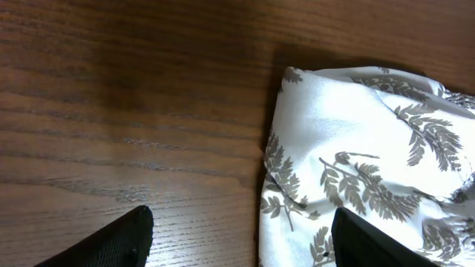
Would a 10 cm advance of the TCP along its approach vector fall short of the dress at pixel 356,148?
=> no
